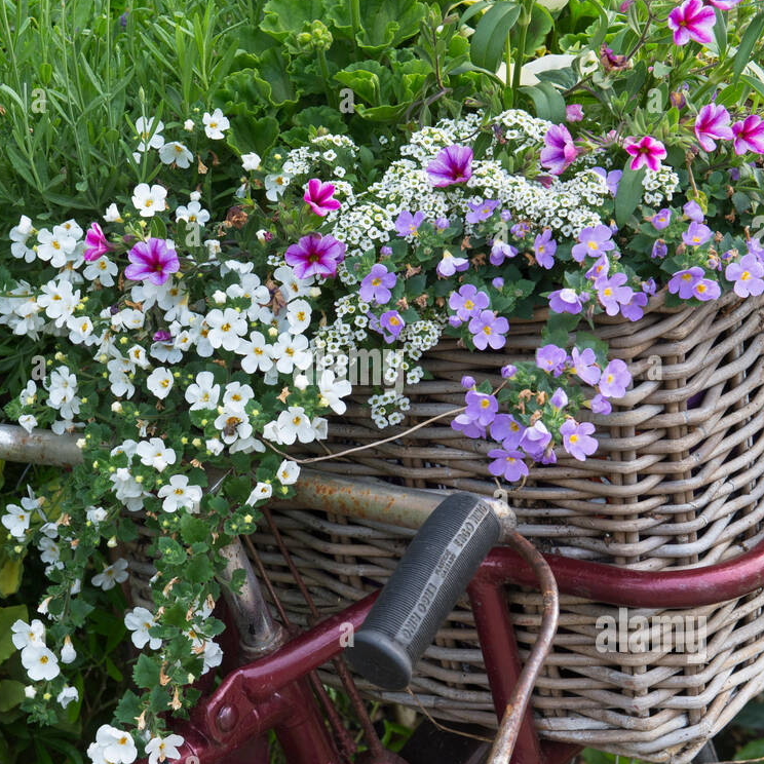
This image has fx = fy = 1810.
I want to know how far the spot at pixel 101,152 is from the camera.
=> It's roughly 109.7 cm from the lens.
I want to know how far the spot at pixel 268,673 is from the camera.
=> It's roughly 105.5 cm from the lens.
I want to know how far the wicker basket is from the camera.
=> It's roughly 100.8 cm from the lens.
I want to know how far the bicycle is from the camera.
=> It's roughly 105.5 cm from the lens.
